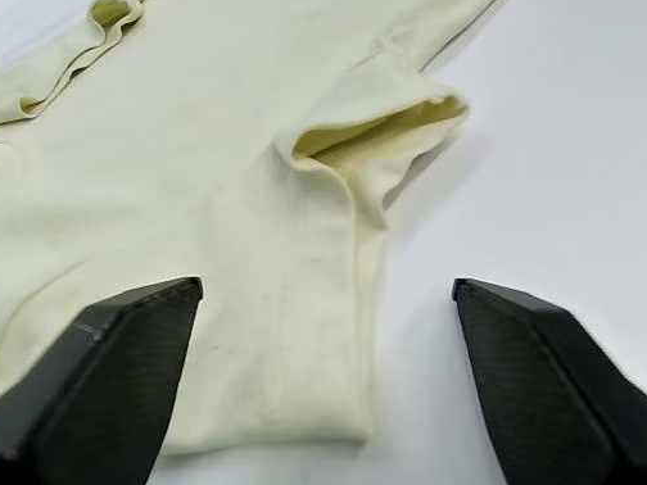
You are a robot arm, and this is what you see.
(1) More than 30 millimeters between the camera and the point at 50,350? Answer yes or no.
Solution: Yes
(2) The point at 426,307 is how far from the camera? Answer in mm. Tell me briefly.
Solution: 109 millimeters.
(3) I'd like to know which is nearer the camera: the point at 84,84 or the point at 243,399. Tell me briefly.
Solution: That's the point at 243,399.
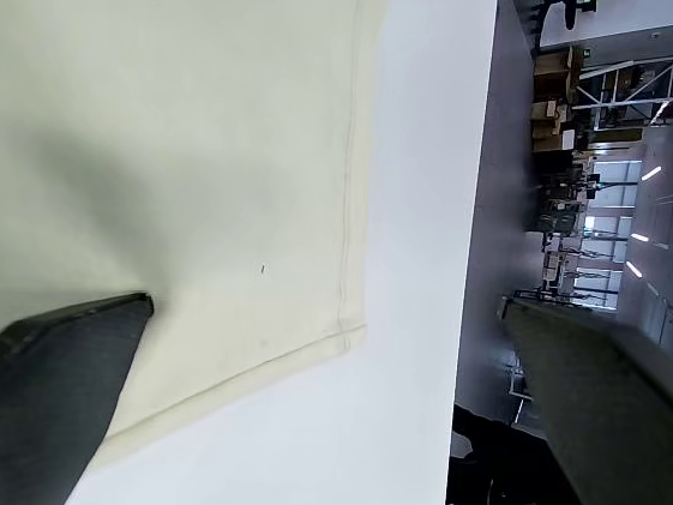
(4) More than 320 millimeters between the camera and the point at 353,38? Answer yes or no.
Solution: No
(5) The point at 19,1 is how far from the camera? Answer in mm. Tell me briefly.
Solution: 74 millimeters.
(6) I'd like to know which is nearer the camera: the point at 130,320 or the point at 611,436. Tell me briefly.
Solution: That's the point at 611,436.
